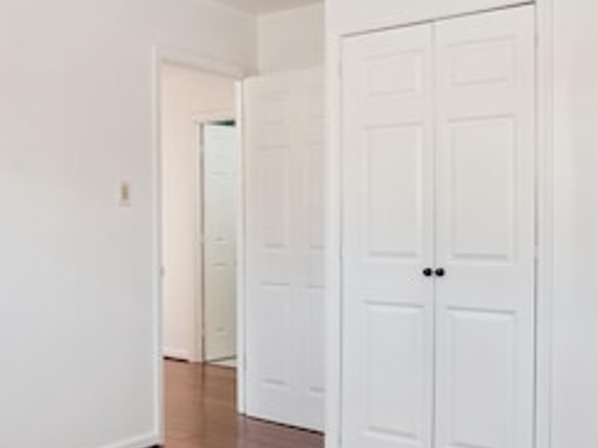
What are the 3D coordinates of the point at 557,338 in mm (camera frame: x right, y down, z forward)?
(1031, 468, 3176)

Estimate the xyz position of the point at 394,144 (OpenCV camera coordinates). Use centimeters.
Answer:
(43, -37, 354)

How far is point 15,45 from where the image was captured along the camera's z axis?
3.31 m

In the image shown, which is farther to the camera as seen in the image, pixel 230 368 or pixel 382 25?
pixel 230 368

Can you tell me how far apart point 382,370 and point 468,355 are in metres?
0.43

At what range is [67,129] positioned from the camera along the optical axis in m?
3.54

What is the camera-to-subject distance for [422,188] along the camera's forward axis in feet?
11.4

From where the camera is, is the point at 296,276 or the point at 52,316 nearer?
the point at 52,316

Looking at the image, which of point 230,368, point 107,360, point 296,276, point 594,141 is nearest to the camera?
point 594,141

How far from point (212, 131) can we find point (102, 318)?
3.00 metres

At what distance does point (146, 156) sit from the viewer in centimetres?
397

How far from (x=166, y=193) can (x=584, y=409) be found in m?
4.24

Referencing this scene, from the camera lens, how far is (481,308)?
11.0ft

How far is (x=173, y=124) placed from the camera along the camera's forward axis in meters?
6.34

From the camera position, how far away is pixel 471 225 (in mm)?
3365

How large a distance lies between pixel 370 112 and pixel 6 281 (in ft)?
6.12

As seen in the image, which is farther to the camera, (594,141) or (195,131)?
(195,131)

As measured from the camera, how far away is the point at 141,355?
395 cm

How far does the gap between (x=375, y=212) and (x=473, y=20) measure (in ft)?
3.09

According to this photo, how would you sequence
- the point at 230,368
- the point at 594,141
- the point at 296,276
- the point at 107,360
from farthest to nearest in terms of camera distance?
the point at 230,368, the point at 296,276, the point at 107,360, the point at 594,141

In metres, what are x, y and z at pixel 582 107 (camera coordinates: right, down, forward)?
(1.11, -0.46, 3.14)

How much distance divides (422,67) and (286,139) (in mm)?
1207

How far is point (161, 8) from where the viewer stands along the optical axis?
13.4ft
